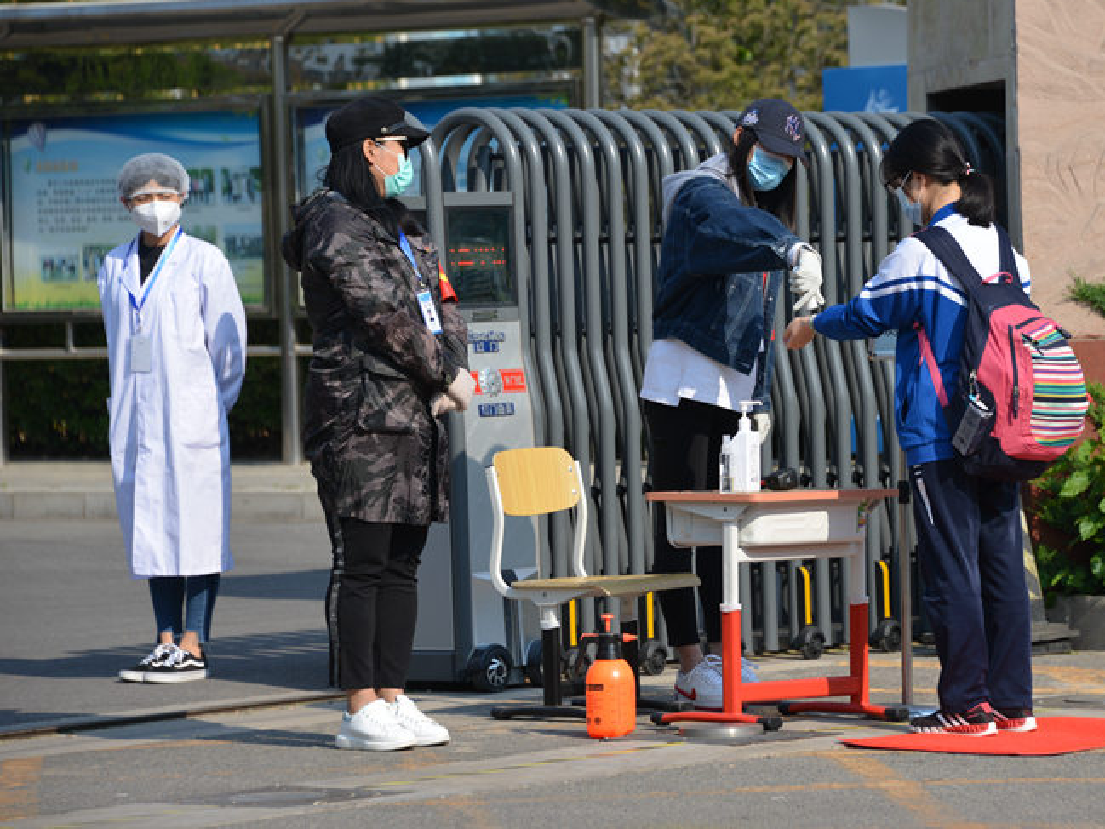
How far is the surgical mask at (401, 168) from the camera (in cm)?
1640.0
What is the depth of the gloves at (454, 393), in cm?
1633.0
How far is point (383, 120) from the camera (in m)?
16.330
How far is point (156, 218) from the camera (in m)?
19.455
